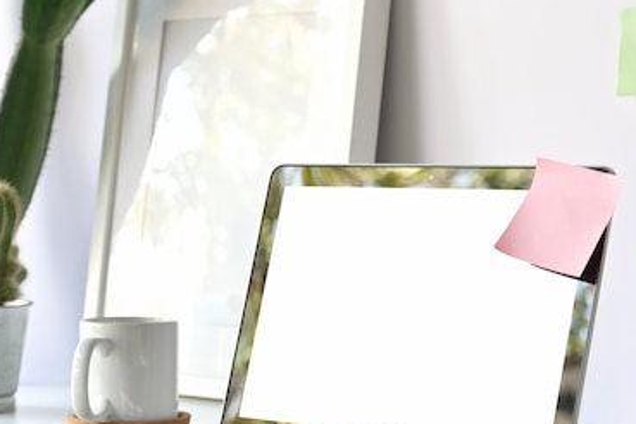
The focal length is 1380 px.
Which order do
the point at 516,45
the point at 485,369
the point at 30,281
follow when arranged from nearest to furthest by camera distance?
the point at 485,369 < the point at 516,45 < the point at 30,281

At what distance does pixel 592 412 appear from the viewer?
1.23 m

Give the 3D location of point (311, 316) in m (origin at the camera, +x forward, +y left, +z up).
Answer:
(1.04, 0.01, -0.08)

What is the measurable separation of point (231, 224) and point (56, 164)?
34 cm

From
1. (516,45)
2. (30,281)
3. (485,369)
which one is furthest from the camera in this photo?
(30,281)

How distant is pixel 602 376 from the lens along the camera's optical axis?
1217mm

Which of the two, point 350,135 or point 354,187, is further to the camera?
point 350,135

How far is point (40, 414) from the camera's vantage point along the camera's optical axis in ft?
4.20

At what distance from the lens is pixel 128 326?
3.62 ft

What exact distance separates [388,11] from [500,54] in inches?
5.1

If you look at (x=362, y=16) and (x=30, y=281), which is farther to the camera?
(x=30, y=281)

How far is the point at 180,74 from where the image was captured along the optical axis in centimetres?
146

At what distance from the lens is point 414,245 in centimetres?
102

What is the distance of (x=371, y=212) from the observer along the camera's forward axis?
105 centimetres

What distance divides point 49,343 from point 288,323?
0.66m

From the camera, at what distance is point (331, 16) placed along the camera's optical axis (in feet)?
4.41

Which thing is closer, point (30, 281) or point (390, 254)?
point (390, 254)

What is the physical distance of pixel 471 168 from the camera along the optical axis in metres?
1.01

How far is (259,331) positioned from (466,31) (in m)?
0.41

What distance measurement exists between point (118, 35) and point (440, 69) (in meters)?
0.39

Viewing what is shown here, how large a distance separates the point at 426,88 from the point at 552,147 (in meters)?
0.15

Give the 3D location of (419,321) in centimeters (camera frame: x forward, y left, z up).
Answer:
(99, -7, -8)

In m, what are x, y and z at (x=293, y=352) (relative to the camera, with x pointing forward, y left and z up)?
(1.03, 0.02, -0.11)
